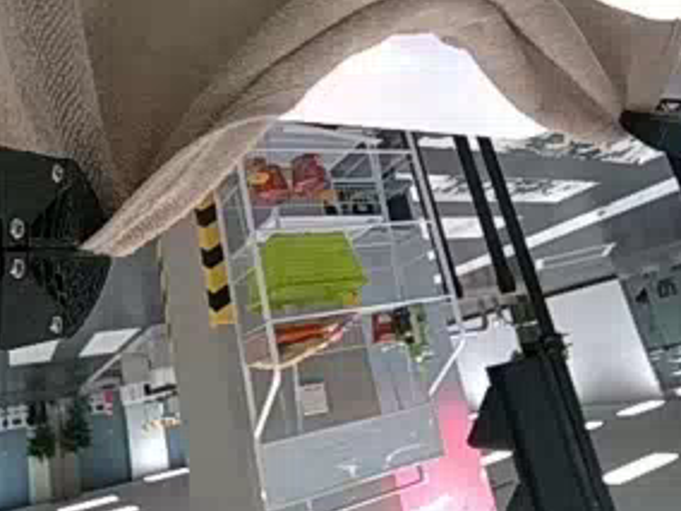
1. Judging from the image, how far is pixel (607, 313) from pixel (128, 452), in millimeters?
My estimate is 10793 millimeters.
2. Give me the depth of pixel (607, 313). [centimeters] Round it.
It's roughly 1018 centimeters from the lens.
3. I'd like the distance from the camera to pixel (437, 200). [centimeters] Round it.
The depth is 388 centimeters.
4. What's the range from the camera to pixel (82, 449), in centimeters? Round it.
Somewhere near 1159 centimeters.
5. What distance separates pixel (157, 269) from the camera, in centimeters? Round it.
The depth is 401 centimeters.
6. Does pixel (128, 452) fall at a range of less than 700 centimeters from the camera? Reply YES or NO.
NO
